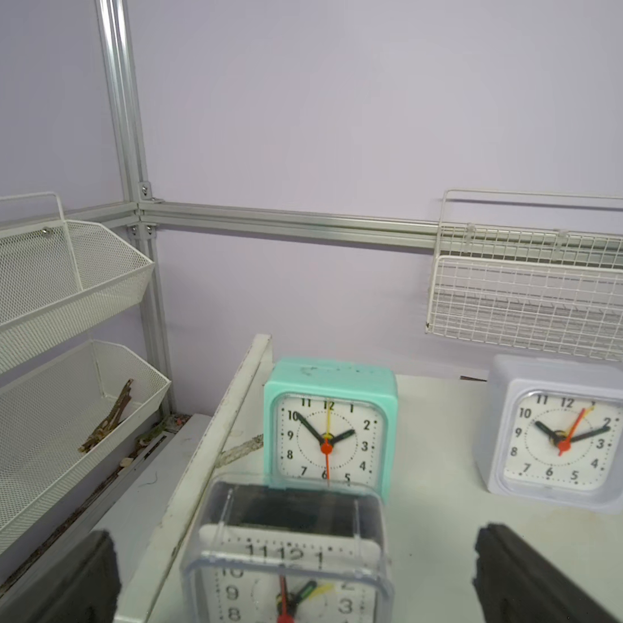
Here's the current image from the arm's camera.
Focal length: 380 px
In 3D, how far are the fingertips from the mint green clock at (331,403) (cm)? Just the number.

8.2

Forward distance along the tool axis, fingertips to the white square clock at (565,425) (cm)? Just the number.

8.1

Could you tell me how far to the left or right the white square clock at (565,425) is from the fingers (cm)?

12.8 to the right

